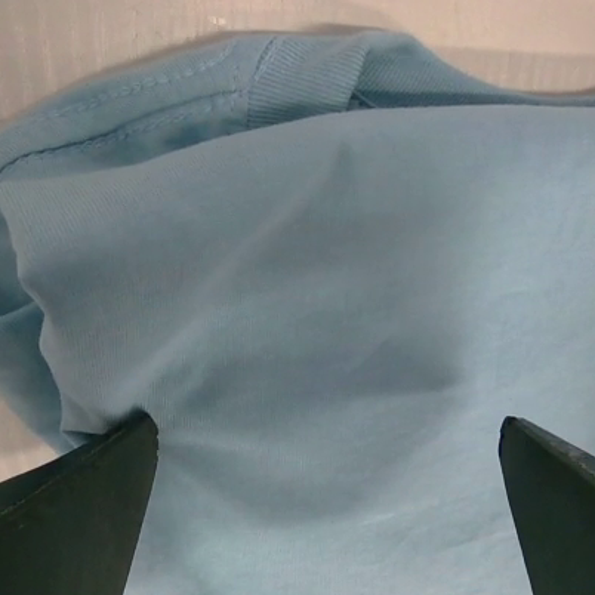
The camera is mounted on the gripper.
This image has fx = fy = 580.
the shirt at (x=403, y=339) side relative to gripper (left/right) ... right
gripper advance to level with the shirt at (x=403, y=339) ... 0.019 meters
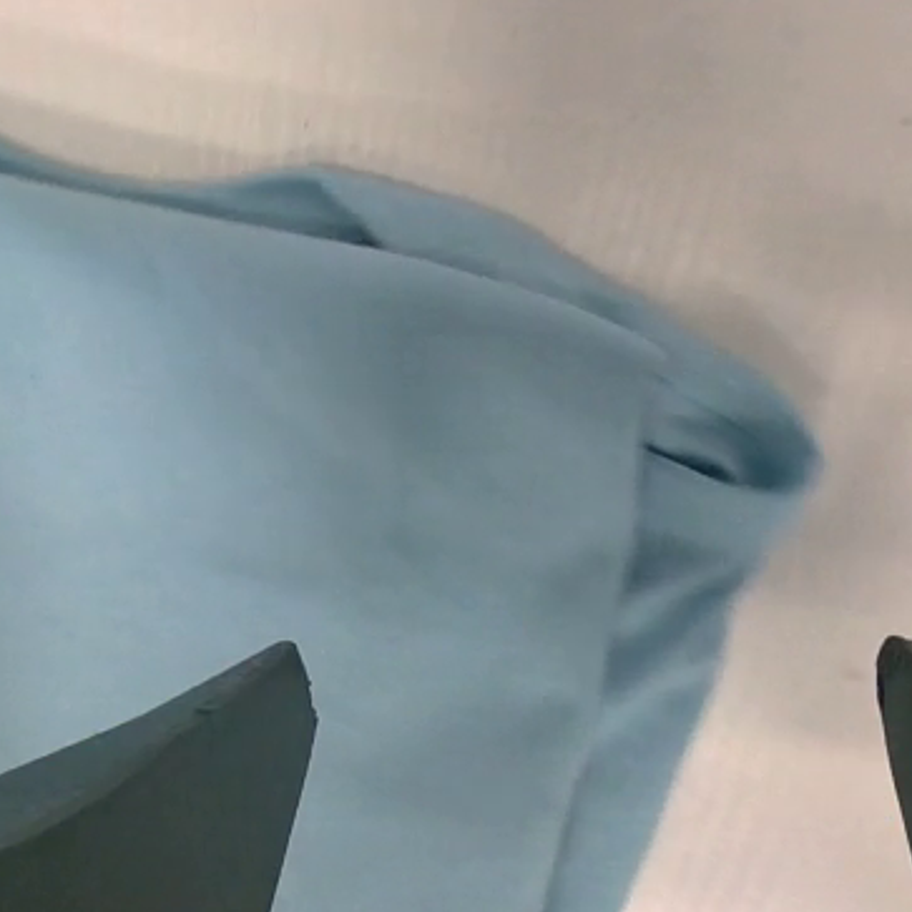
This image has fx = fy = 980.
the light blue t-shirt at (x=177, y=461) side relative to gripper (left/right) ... left
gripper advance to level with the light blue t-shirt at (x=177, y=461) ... 0.061 meters
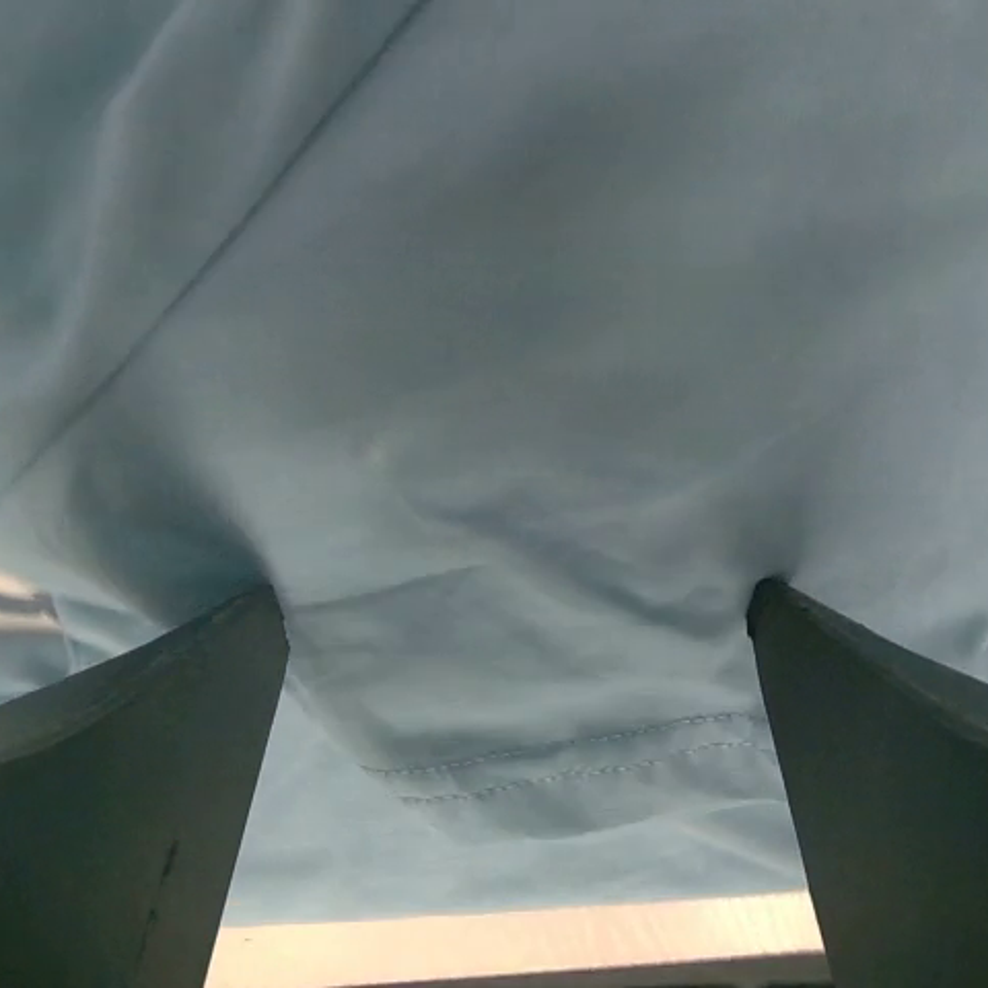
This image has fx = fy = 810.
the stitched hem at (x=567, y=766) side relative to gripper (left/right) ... right
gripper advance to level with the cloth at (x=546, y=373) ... 0.008 meters
